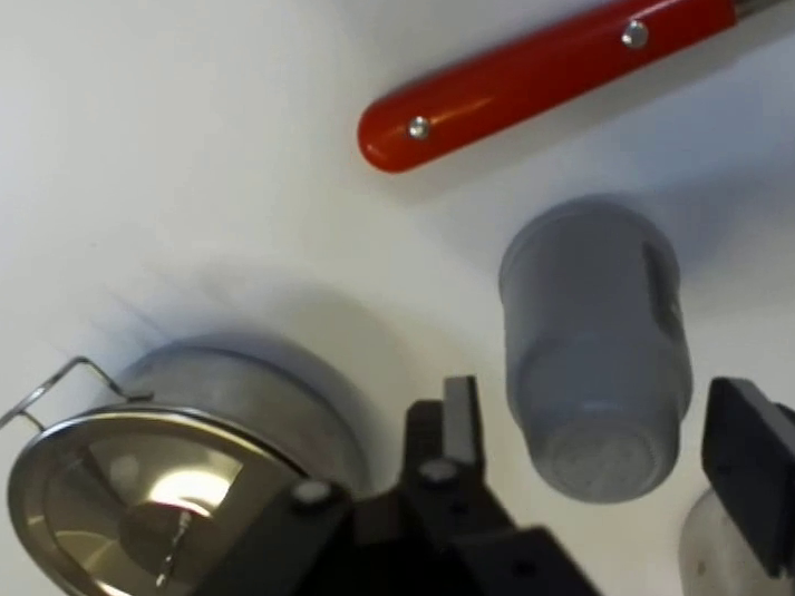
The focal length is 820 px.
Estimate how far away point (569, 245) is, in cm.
19.2
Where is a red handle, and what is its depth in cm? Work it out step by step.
Position in the image: (458, 106)
Opposite edges: (531, 34), (561, 103)
Size in pixels = √((561 - 531)² + (103 - 34)²) = 75 px
Actual size ≈ 1.6 cm
Distance = focal length × actual size / size in pixels = 820 × 1.6 / 75 = 17.5 cm
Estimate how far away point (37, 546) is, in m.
0.241
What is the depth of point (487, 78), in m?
0.183
